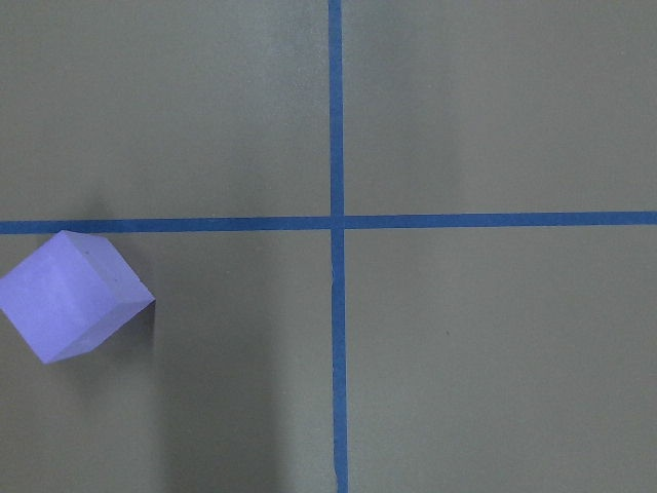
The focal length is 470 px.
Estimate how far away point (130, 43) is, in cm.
36.4
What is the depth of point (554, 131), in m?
0.362
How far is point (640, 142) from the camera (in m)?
0.361
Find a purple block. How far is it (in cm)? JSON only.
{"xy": [74, 295], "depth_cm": 29.3}
